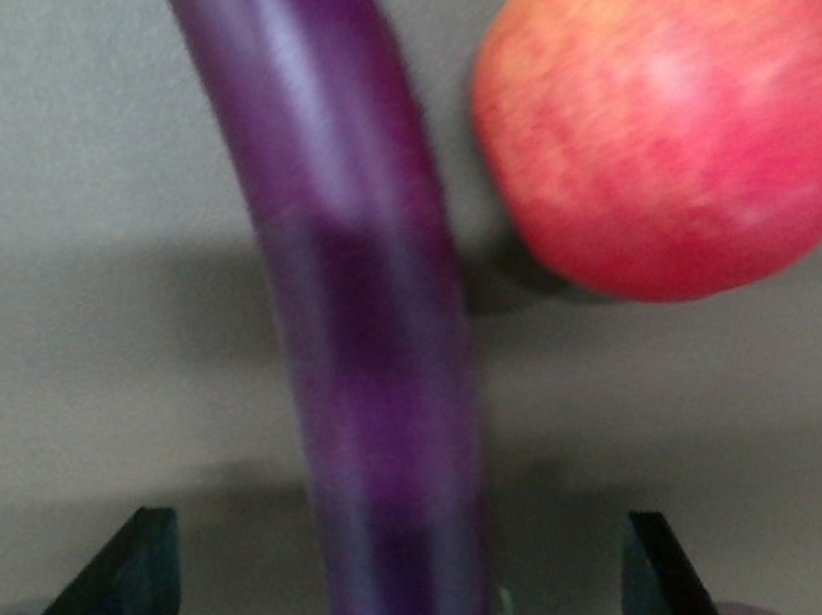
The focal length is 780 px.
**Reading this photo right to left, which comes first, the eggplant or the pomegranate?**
The pomegranate

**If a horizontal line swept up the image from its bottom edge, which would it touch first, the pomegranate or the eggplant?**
The eggplant

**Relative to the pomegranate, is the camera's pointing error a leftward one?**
Yes

